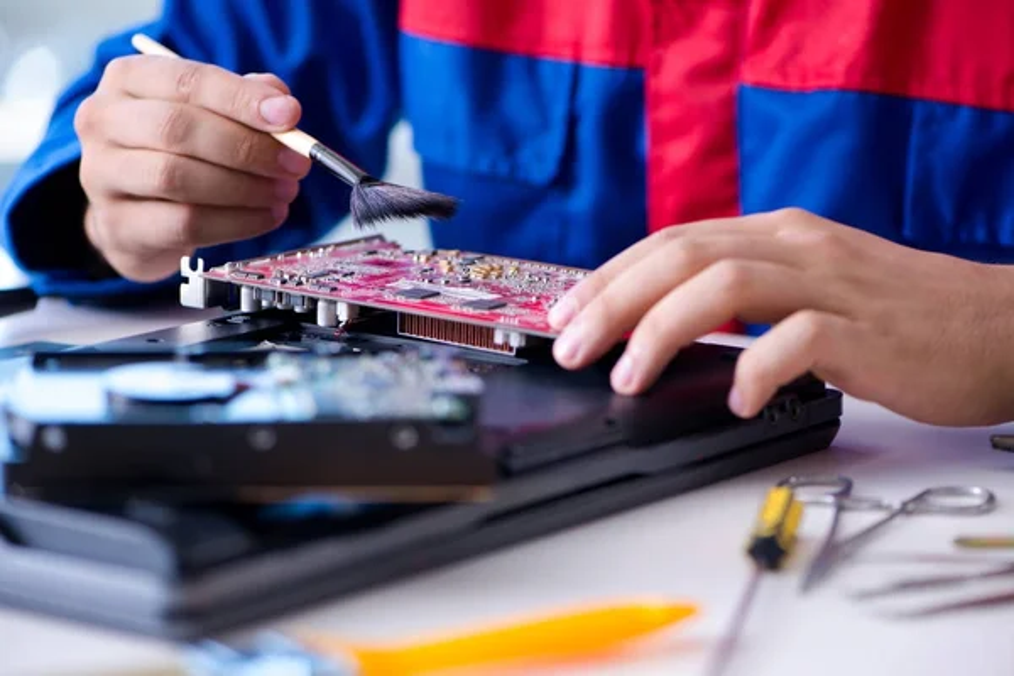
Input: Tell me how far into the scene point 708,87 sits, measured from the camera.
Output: 42 inches
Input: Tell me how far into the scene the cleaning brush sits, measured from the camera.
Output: 35 inches
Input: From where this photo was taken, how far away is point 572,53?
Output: 43 inches
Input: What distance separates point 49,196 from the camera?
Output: 43 inches
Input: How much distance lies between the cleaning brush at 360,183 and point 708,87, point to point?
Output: 9 inches
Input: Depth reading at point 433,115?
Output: 45 inches
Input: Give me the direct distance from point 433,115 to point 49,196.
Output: 8 inches
